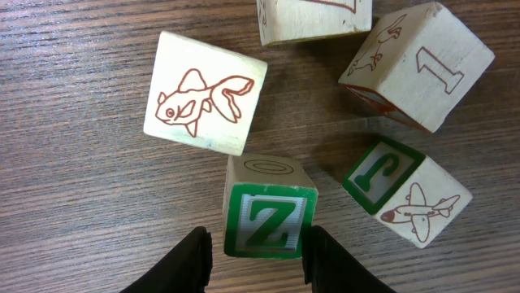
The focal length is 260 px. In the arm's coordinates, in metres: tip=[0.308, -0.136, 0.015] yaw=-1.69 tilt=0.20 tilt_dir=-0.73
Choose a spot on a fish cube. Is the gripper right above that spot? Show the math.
Fish cube: at (206, 77)
Going straight down, the gripper lands at: (258, 240)
Offset right in the picture ≈ -0.016 m
Offset up in the picture ≈ 0.057 m
Picture right, in the arm's axes = (cos(yaw), sin(yaw)) = (cos(-1.69), sin(-1.69)) = (-0.119, -0.993)
Picture up, in the arm's axes = (-sin(yaw), cos(yaw)) = (0.993, -0.119)
Move = offset right × picture right + offset up × picture up = -0.016 × (-0.119, -0.993) + 0.057 × (0.993, -0.119) = (0.059, 0.009) m
Goal = tip + move = (0.308, -0.136) + (0.059, 0.009) = (0.367, -0.127) m
Length of the move = √(0.059² + 0.009²) = 0.060 m
Lined up (within 0.02 m)? 0.060 ≥ 0.02, so no
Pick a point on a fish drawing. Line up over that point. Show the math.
Fish drawing: at (196, 97)
Going straight down, the gripper lands at: (258, 240)
Offset right in the picture ≈ -0.019 m
Offset up in the picture ≈ 0.051 m
Picture right, in the arm's axes = (cos(yaw), sin(yaw)) = (cos(-1.69), sin(-1.69)) = (-0.119, -0.993)
Picture up, in the arm's axes = (-sin(yaw), cos(yaw)) = (0.993, -0.119)
Move = offset right × picture right + offset up × picture up = -0.019 × (-0.119, -0.993) + 0.051 × (0.993, -0.119) = (0.053, 0.013) m
Goal = tip + move = (0.308, -0.136) + (0.053, 0.013) = (0.361, -0.123) m
Length of the move = √(0.053² + 0.013²) = 0.055 m
Lined up before the move (within 0.02 m)? 0.055 ≥ 0.02, so no
